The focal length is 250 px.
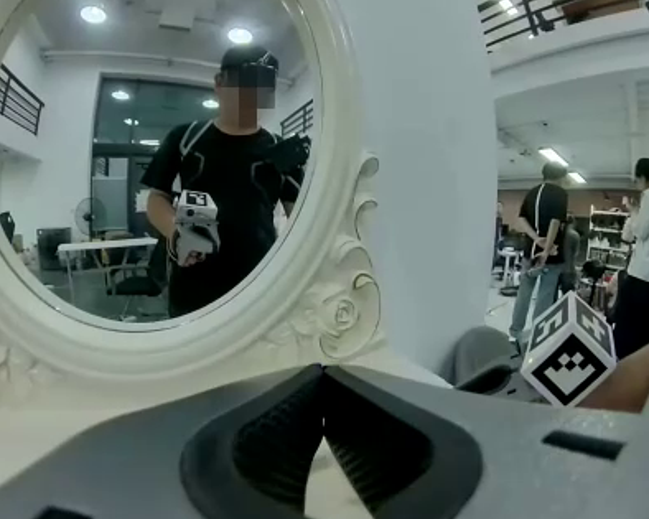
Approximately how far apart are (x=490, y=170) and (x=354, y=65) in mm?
514

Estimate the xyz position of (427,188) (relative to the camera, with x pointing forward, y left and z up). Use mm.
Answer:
(457, -202, 138)

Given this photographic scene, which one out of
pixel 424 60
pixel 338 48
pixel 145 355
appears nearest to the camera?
pixel 145 355

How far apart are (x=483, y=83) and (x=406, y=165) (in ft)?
1.573

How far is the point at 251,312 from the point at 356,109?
1.012 ft

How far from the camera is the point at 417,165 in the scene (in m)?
0.431

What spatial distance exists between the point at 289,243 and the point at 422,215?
0.286 metres

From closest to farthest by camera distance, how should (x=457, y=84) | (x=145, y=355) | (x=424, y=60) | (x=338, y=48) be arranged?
(x=145, y=355)
(x=338, y=48)
(x=424, y=60)
(x=457, y=84)

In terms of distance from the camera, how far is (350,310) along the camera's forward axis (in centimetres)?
35.2

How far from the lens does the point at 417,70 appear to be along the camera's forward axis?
1.311 ft

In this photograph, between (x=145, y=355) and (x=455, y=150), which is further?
(x=455, y=150)

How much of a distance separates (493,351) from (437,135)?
1.837 ft

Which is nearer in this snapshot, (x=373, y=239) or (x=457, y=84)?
(x=373, y=239)

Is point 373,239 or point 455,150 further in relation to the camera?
point 455,150

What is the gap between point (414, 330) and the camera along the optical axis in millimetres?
514

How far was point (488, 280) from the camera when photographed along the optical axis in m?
0.676

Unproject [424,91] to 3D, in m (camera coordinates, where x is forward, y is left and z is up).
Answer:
(0.417, -0.201, 0.332)

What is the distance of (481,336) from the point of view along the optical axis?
62.6cm

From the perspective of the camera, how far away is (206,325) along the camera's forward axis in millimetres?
267

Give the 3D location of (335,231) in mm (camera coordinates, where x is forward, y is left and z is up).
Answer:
(329, -14, 37)

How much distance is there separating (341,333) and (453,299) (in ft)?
1.216

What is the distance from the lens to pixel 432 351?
22.46 inches

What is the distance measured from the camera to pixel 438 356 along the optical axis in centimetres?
59.2
